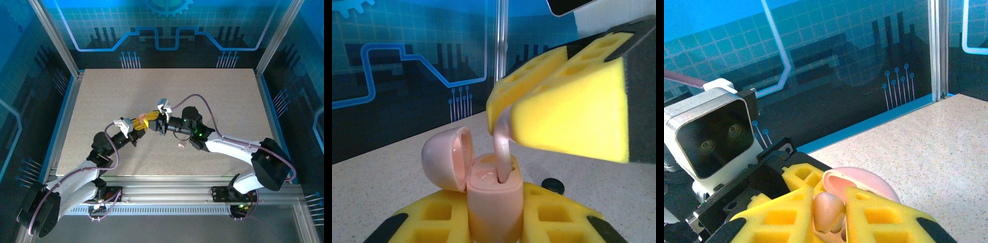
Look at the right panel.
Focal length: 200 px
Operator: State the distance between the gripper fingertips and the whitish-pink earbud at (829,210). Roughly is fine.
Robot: 13 mm
